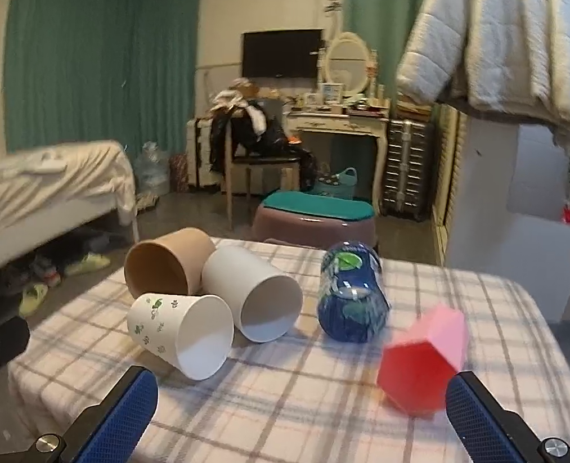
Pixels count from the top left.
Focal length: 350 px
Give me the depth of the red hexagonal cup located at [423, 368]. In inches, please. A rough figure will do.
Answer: 9 in or so.
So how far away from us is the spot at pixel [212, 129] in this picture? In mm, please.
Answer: The depth is 2089 mm.
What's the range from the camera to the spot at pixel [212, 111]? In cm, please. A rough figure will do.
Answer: Roughly 198 cm from the viewpoint.
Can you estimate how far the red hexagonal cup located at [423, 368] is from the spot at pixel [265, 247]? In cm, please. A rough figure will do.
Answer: approx 36 cm
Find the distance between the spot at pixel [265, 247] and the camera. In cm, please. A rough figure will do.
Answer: Roughly 55 cm.
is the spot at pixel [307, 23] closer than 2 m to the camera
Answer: No
